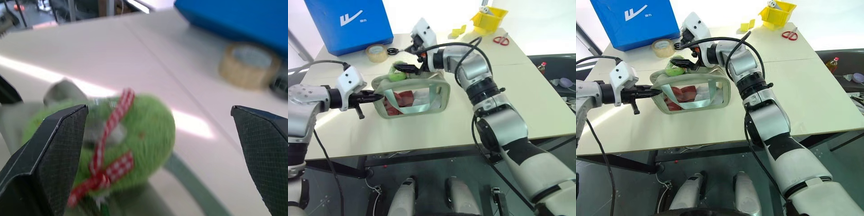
**Question:** How long would a straight line from the point at (262, 185) to the keychain at (141, 128) be? Give it in meters. Format: JSON
**Answer:** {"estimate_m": 0.07}

**Question:** Range to the keychain at (141, 128)? Give it in meters. Format: JSON
**Answer:** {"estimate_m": 0.13}

**Question:** Estimate the real-world distance between the point at (185, 106) and the point at (274, 101). Give it in meters. Format: JSON
**Answer:** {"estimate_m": 0.16}

**Question:** Work out how far the point at (274, 101) is from the camera's viewpoint. Give it in meters. Format: JSON
**Answer:** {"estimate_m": 0.38}

**Question:** What's the distance from my viewpoint to the point at (185, 106)? Give it in meters. Format: JSON
**Answer:** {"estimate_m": 0.36}

**Question:** depth of the point at (199, 101)
Give it in meters. Format: JSON
**Answer:** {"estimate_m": 0.37}

**Question:** please estimate depth for the point at (127, 184)
Give it in meters. Format: JSON
**Answer:** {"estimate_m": 0.13}

**Question:** In this picture, how far from the camera is the point at (262, 185)? Give it in meters. Format: JSON
**Answer:** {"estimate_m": 0.08}

